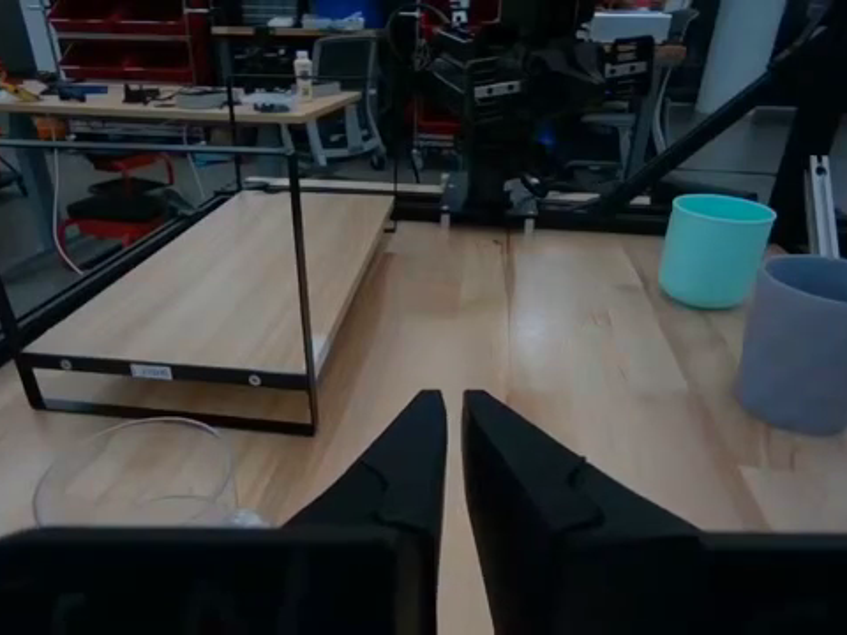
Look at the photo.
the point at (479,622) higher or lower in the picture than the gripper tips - Lower.
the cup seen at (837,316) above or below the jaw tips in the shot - Above.
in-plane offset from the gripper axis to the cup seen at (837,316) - Right 24.9 cm, down 5.8 cm.
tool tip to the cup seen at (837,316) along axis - 22.8 cm.
